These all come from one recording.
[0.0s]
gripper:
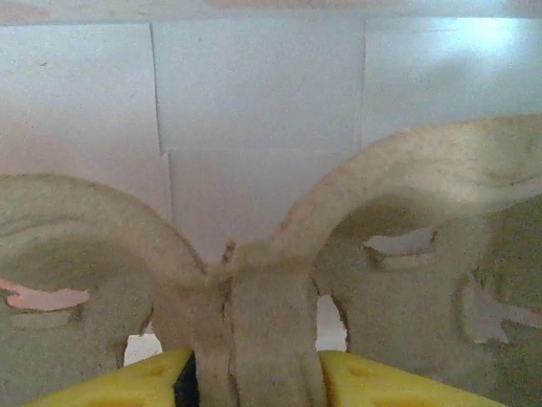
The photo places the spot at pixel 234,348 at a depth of 3 inches.
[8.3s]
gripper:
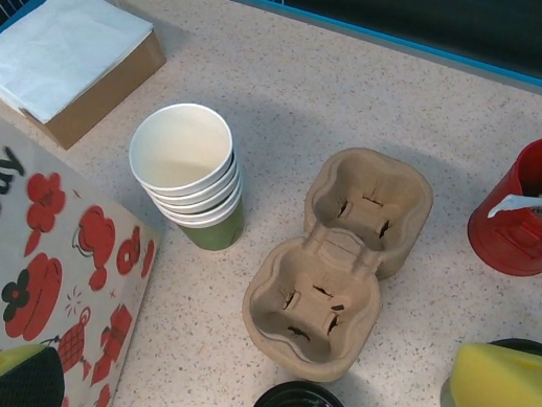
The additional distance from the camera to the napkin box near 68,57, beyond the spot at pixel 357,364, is 6 inches.
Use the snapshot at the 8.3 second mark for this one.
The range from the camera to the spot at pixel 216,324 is 17 inches.
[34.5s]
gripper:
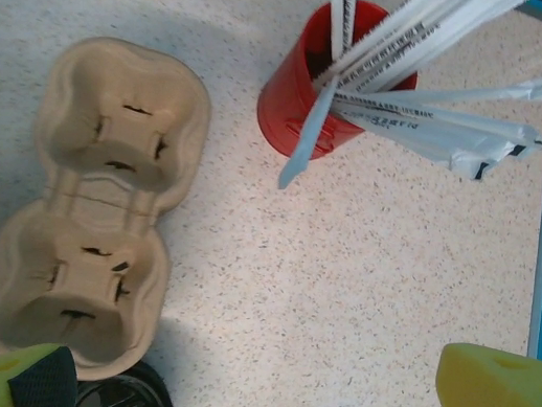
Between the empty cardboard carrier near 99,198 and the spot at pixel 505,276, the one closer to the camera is the empty cardboard carrier near 99,198.
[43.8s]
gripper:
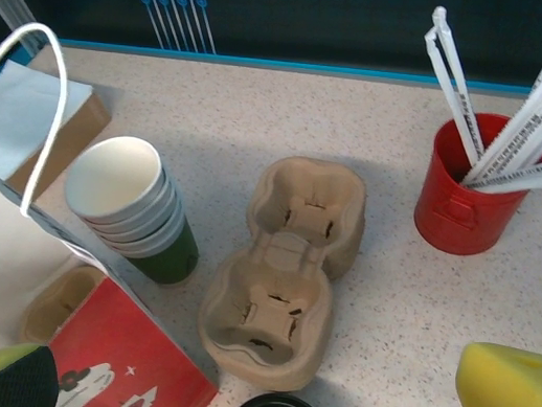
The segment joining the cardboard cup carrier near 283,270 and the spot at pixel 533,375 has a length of 11 inches.
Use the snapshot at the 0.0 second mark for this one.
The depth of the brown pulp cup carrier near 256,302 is 3 inches.
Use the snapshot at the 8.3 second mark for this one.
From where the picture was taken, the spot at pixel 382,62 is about 23 inches away.
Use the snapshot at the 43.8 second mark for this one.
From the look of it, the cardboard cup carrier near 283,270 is 14 inches from the camera.
